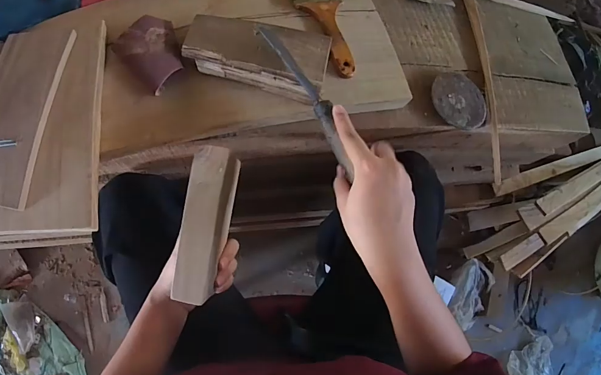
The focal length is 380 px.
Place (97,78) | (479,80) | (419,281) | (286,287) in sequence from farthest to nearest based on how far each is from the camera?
(286,287) > (479,80) > (97,78) > (419,281)

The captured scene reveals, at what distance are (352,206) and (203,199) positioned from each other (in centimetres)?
15.3

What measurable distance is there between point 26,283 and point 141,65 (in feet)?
3.215

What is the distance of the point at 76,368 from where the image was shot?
897 millimetres

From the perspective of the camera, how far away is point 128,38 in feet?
1.429

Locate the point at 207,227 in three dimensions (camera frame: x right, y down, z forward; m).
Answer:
(-0.096, 0.041, 0.378)

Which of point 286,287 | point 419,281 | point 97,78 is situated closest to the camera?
point 419,281

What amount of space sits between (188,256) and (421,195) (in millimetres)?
351

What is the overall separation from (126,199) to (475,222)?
0.988m

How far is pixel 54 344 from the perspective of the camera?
0.905m

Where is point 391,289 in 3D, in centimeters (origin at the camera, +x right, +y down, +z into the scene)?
(9.2, 9.9, 35.5)

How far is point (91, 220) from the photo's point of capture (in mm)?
372

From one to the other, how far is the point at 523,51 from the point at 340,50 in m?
0.417

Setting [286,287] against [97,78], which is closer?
[97,78]

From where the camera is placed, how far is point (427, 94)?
0.541m

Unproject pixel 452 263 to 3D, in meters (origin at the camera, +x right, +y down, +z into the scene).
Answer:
(0.482, 0.224, 1.087)

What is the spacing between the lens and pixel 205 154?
386mm

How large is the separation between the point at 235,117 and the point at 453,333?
1.206ft

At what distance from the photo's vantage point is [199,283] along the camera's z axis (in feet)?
1.229

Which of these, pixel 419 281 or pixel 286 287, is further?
pixel 286 287

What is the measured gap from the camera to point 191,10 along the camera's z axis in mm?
482

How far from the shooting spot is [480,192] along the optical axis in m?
0.930
